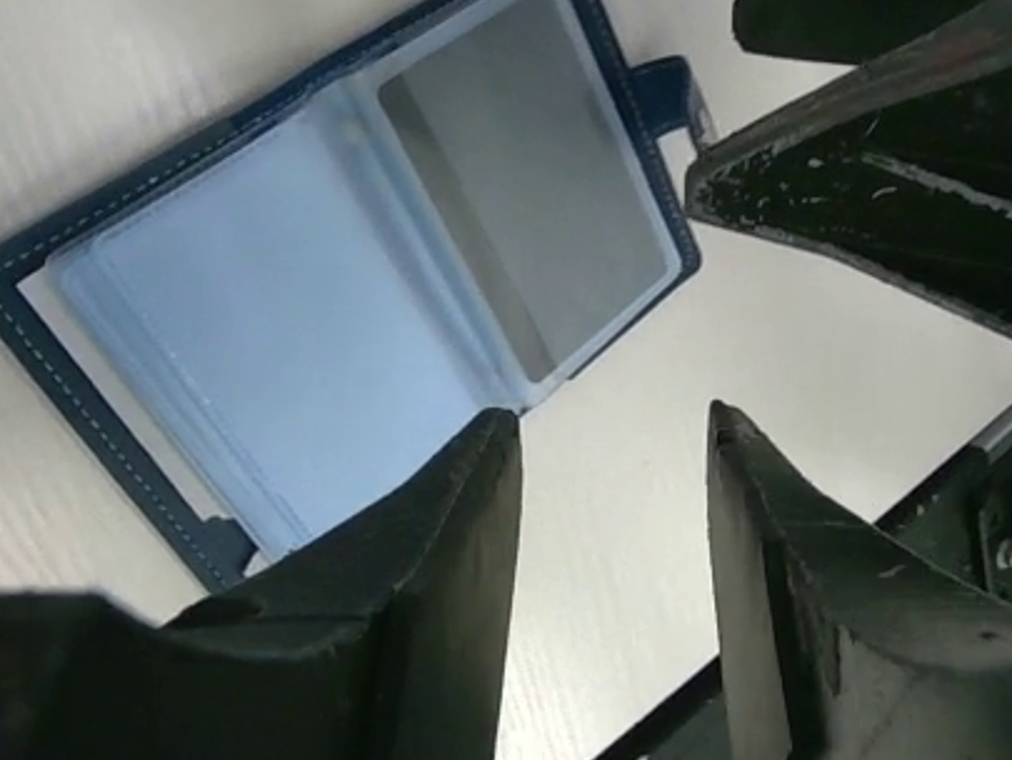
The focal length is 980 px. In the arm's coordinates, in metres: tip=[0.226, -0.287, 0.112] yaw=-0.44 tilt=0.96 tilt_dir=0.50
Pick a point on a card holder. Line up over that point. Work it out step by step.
Card holder: at (388, 253)
Spot straight below the gripper: (352, 349)
Offset right in the picture ≈ 0.009 m
Offset up in the picture ≈ 0.021 m
Picture right, in the arm's axes = (cos(yaw), sin(yaw)) = (cos(-0.44), sin(-0.44)) = (0.905, -0.426)
Picture up, in the arm's axes = (-sin(yaw), cos(yaw)) = (0.426, 0.905)
Move = offset right × picture right + offset up × picture up = 0.009 × (0.905, -0.426) + 0.021 × (0.426, 0.905) = (0.017, 0.015) m
New position = tip + move = (0.226, -0.287) + (0.017, 0.015) = (0.243, -0.272) m
Distance to move = √(0.017² + 0.015²) = 0.023 m
Lined up to begin with (within 0.02 m)? 0.023 ≥ 0.02, so no
